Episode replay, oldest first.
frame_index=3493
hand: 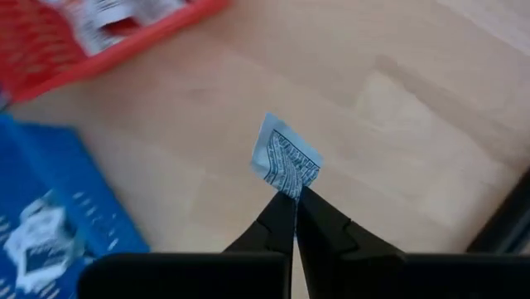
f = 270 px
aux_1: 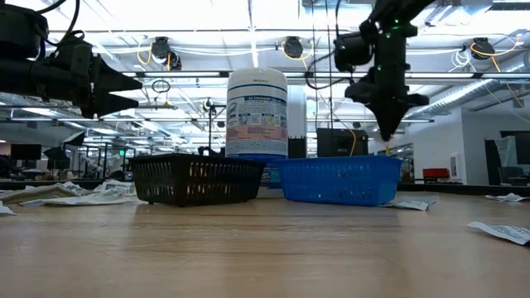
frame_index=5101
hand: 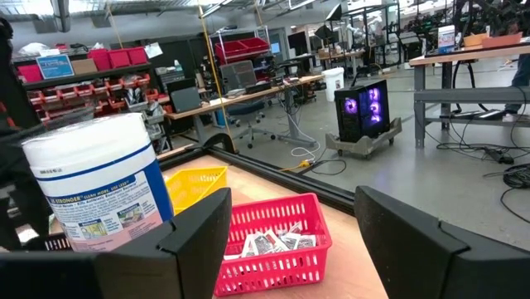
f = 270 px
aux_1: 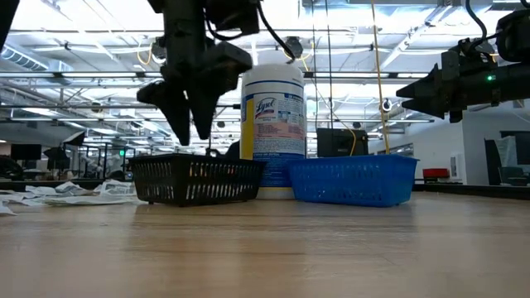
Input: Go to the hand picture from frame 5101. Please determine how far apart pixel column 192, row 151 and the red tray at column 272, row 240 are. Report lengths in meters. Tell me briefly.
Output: ~0.521 m
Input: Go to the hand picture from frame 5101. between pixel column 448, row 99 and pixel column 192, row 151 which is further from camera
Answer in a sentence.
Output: My answer is pixel column 448, row 99.
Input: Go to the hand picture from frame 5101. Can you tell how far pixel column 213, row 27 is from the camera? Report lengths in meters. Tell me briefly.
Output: Somewhere near 4.524 m.
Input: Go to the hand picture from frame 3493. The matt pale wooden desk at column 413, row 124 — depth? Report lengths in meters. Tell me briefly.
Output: Estimated at 0.210 m.
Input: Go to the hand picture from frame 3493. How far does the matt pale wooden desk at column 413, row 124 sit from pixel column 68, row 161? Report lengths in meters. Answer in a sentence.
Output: The distance is about 0.257 m.
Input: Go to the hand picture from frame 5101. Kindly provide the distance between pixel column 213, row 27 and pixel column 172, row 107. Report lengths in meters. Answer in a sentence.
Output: My estimate is 2.912 m.
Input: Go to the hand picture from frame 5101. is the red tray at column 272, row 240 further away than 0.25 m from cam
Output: Yes.
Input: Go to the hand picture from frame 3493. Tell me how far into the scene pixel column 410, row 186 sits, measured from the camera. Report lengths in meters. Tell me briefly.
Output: Estimated at 0.223 m.
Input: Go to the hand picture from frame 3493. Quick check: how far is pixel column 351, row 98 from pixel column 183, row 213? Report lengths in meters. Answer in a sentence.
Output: That's roughly 0.167 m.
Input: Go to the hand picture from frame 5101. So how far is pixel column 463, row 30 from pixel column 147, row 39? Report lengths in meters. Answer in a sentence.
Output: The distance is about 4.100 m.
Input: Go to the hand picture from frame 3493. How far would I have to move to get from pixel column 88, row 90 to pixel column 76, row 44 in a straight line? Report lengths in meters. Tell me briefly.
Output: Around 0.033 m, point to point.
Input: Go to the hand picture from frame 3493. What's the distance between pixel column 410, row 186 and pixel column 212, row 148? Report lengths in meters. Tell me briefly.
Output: Best guess: 0.167 m.
